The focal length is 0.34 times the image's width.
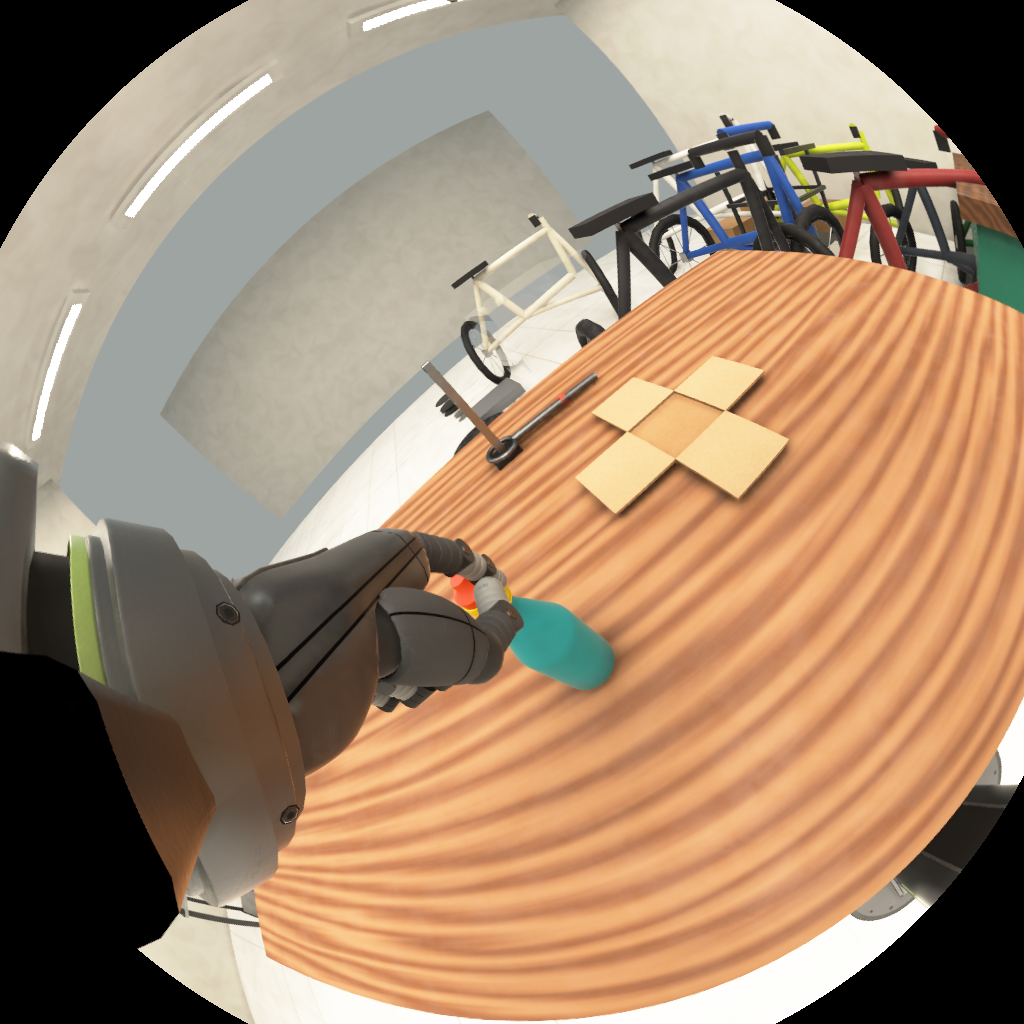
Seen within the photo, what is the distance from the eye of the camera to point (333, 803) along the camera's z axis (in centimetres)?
35.2

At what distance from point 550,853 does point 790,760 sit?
8.38 inches

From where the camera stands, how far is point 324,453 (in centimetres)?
688.0

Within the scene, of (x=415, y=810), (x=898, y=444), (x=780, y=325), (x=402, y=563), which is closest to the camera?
(x=402, y=563)

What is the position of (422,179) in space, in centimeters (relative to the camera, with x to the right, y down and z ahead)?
(-180.5, -670.7, 453.8)

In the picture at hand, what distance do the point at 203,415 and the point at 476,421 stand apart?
8.476m

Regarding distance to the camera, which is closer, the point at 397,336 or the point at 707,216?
the point at 707,216

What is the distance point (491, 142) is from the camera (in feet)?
14.325

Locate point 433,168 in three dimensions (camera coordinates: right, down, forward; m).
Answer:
(-1.597, -6.988, 4.451)

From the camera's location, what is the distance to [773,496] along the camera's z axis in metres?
0.283

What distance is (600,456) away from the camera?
1.516 feet

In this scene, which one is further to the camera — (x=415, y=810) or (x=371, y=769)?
(x=371, y=769)

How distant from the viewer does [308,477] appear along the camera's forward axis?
6.994 metres

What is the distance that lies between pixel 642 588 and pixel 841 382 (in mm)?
381

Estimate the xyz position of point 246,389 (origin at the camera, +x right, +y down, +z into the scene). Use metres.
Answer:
(-5.612, -2.590, 5.514)

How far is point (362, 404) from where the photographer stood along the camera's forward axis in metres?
6.679

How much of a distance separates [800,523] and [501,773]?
380 millimetres

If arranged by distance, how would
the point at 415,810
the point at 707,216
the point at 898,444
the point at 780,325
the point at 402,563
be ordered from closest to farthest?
the point at 402,563, the point at 898,444, the point at 415,810, the point at 780,325, the point at 707,216

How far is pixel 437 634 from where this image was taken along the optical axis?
0.077 metres

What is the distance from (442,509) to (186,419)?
8701 mm

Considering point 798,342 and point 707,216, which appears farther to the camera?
point 707,216

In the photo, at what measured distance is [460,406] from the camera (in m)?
0.558

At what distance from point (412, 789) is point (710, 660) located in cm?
36.4
